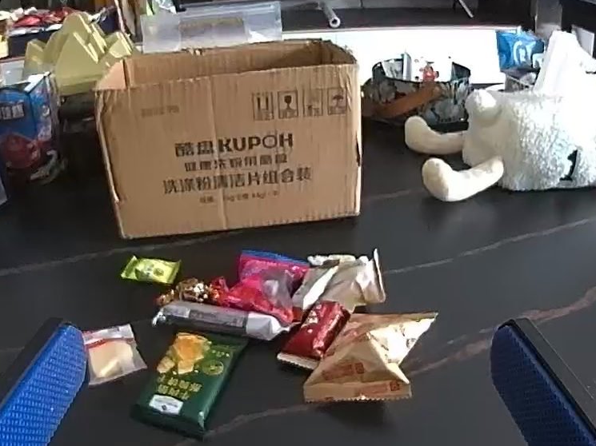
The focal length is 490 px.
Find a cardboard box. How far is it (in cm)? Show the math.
Location: (234, 137)
Edge pixels: (102, 149), (360, 125)
Apparent span = √((360 - 102)² + (149 - 125)²) = 259 px
True span ≈ 22.6 cm
Depth = focal length × true span / apparent span = 490 × 22.6 / 259 = 42.8 cm
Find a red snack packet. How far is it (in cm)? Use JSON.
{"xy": [327, 317], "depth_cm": 33.0}
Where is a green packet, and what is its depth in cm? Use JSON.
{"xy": [185, 386], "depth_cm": 28.7}
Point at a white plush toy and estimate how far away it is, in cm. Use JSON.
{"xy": [562, 133], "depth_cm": 46.5}
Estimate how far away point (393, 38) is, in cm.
152.8
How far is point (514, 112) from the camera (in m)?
0.479
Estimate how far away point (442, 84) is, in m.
0.621
